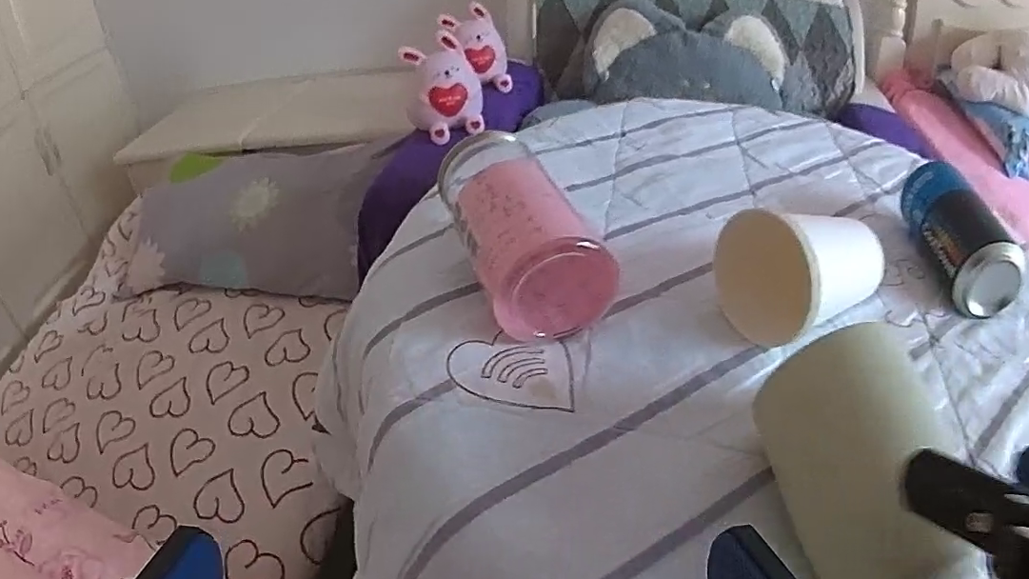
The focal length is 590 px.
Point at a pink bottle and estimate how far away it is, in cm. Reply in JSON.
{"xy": [530, 244], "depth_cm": 27.2}
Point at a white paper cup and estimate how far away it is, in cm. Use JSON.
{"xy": [793, 283], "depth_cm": 25.4}
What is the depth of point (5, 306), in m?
1.360
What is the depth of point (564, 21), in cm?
100.8
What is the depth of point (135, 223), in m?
1.262
